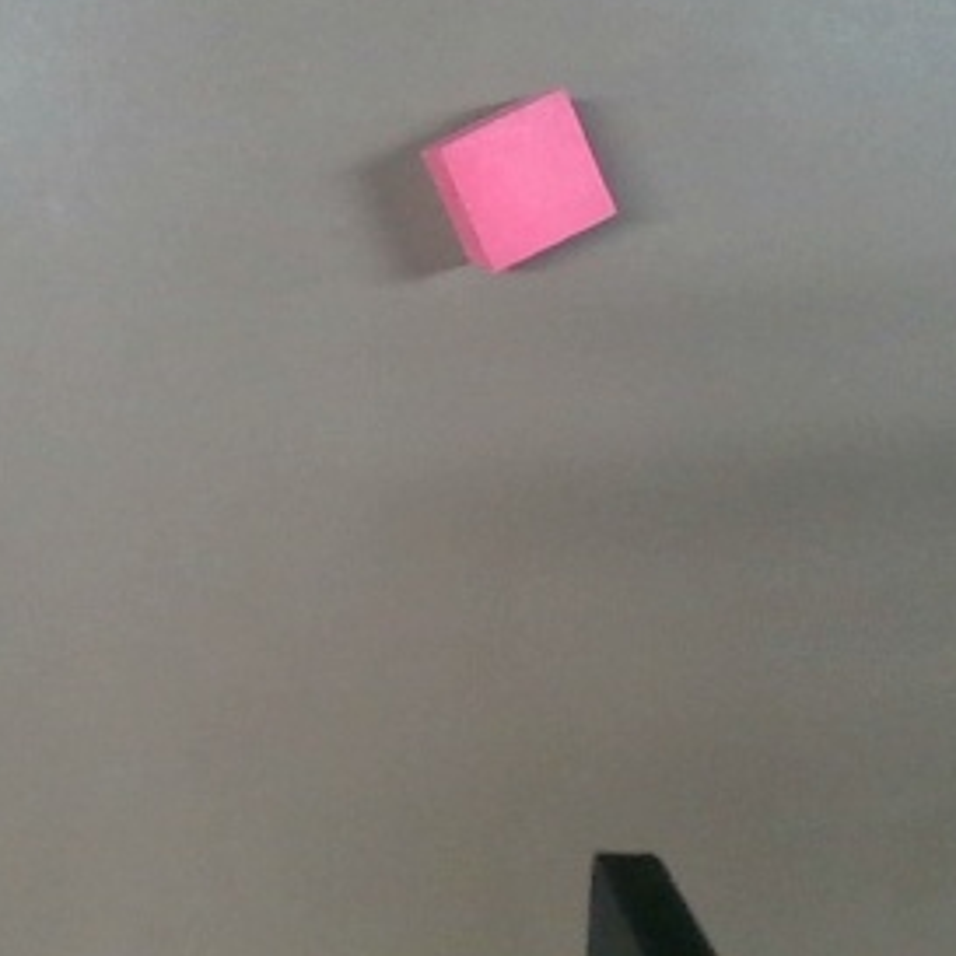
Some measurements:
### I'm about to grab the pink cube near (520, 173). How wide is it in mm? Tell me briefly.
65 millimeters wide.

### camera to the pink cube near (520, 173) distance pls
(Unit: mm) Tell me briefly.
Estimated at 580 millimeters.

